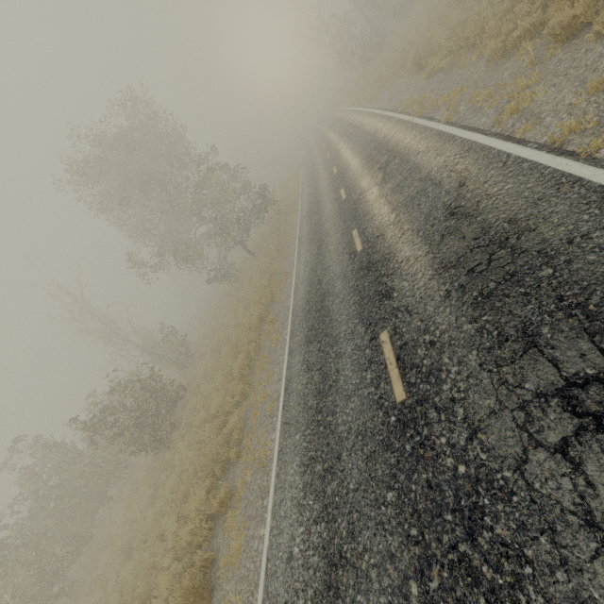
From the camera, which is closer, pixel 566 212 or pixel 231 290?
pixel 566 212

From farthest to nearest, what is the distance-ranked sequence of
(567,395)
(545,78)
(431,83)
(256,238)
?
(256,238), (431,83), (545,78), (567,395)

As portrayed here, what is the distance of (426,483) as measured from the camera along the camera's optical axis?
138 inches

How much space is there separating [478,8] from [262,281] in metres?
14.7

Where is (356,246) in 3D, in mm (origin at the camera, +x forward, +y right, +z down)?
(8859, 1592, -1620)

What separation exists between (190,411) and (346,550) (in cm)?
1279

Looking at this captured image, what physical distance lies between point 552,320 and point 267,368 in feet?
27.2

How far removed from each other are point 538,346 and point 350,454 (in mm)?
2997

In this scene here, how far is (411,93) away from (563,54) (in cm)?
885

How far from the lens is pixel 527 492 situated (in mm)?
2717

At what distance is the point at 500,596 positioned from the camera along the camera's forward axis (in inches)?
98.3

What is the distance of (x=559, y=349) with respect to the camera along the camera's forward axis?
3.13 meters

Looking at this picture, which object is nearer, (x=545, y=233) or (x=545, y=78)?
(x=545, y=233)

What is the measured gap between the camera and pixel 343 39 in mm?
32156

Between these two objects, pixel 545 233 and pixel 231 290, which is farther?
pixel 231 290

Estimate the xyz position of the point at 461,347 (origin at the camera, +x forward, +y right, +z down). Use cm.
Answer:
(409, 215, 62)

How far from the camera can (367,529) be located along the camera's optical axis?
3814 millimetres

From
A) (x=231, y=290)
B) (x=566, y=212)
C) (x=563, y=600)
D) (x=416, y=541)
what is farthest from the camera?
(x=231, y=290)

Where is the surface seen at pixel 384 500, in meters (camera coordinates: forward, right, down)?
(3.83, 1.05, 2.52)

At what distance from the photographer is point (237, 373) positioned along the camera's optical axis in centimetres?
1165

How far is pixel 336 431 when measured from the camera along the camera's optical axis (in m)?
5.30

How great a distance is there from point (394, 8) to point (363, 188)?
27.0 metres
